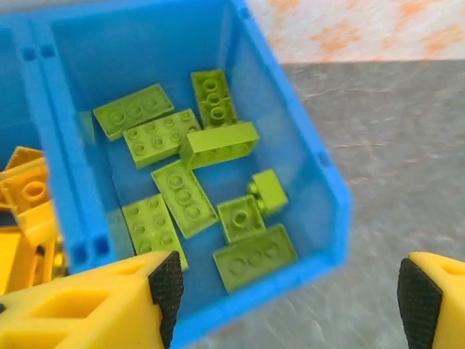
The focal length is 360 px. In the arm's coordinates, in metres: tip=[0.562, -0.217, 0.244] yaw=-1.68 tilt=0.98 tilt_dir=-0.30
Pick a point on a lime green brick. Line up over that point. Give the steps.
Lime green brick: pixel (154, 140)
Where the gripper would land: (223, 308)
Offset right in the picture ≈ -0.067 m
Offset up in the picture ≈ 0.133 m
Picture right, in the arm's axes = (cos(yaw), sin(yaw)) = (cos(-1.68), sin(-1.68)) = (-0.109, -0.994)
Picture up, in the arm's axes = (-sin(yaw), cos(yaw)) = (0.994, -0.109)
Move = offset right * picture right + offset up * picture up = -0.067 * (-0.109, -0.994) + 0.133 * (0.994, -0.109) = (0.140, 0.052) m
New position = tip + move = (0.562, -0.217) + (0.140, 0.052) = (0.702, -0.165) m
Length of the move = sqrt(0.140^2 + 0.052^2) = 0.149 m
Already lined up (within 0.02 m)? 0.149 >= 0.02, so no
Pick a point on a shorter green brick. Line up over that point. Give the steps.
Shorter green brick: pixel (242, 221)
Where the gripper would land: (223, 308)
Offset right in the picture ≈ 0.014 m
Offset up in the picture ≈ 0.069 m
Picture right, in the arm's axes = (cos(yaw), sin(yaw)) = (cos(-1.68), sin(-1.68)) = (-0.109, -0.994)
Picture up, in the arm's axes = (-sin(yaw), cos(yaw)) = (0.994, -0.109)
Move = offset right * picture right + offset up * picture up = 0.014 * (-0.109, -0.994) + 0.069 * (0.994, -0.109) = (0.067, -0.021) m
New position = tip + move = (0.562, -0.217) + (0.067, -0.021) = (0.629, -0.238) m
Length of the move = sqrt(0.067^2 + (-0.021)^2) = 0.070 m
Already lined up (within 0.02 m)? 0.070 >= 0.02, so no
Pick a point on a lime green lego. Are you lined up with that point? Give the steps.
Lime green lego: pixel (148, 104)
Where the gripper would land: (223, 308)
Offset right in the picture ≈ -0.081 m
Offset up in the picture ≈ 0.175 m
Picture right, in the arm's axes = (cos(yaw), sin(yaw)) = (cos(-1.68), sin(-1.68)) = (-0.109, -0.994)
Picture up, in the arm's axes = (-sin(yaw), cos(yaw)) = (0.994, -0.109)
Move = offset right * picture right + offset up * picture up = -0.081 * (-0.109, -0.994) + 0.175 * (0.994, -0.109) = (0.183, 0.061) m
New position = tip + move = (0.562, -0.217) + (0.183, 0.061) = (0.745, -0.156) m
Length of the move = sqrt(0.183^2 + 0.061^2) = 0.193 m
Lined up (within 0.02 m)? 0.193 >= 0.02, so no
